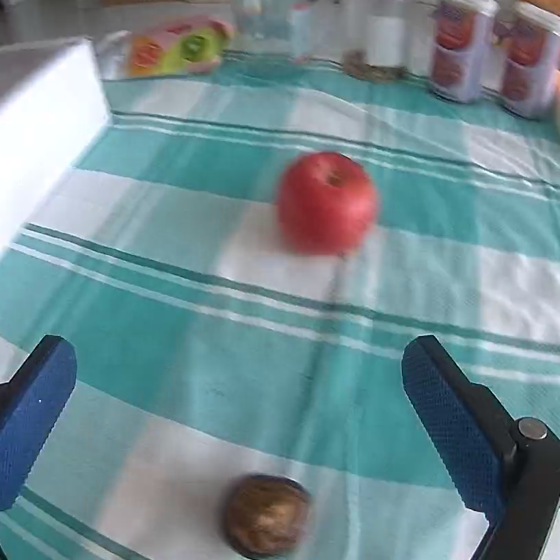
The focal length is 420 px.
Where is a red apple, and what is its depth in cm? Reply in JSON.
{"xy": [327, 202], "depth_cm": 24.6}
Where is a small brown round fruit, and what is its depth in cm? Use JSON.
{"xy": [267, 516], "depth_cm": 14.4}
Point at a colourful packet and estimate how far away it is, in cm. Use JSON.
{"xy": [178, 48], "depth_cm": 47.2}
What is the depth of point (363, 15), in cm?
40.4
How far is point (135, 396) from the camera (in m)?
0.218
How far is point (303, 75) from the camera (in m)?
0.460
